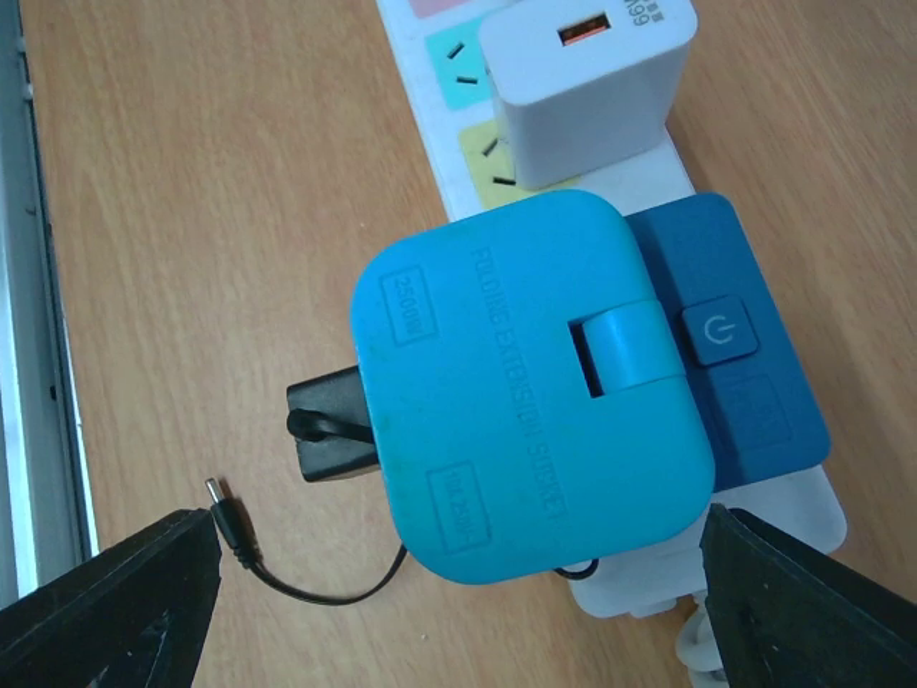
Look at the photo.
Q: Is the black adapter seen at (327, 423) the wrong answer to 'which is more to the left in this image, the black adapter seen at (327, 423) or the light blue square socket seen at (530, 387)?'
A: No.
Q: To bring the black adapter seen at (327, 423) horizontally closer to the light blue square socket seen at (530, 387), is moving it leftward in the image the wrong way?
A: Yes.
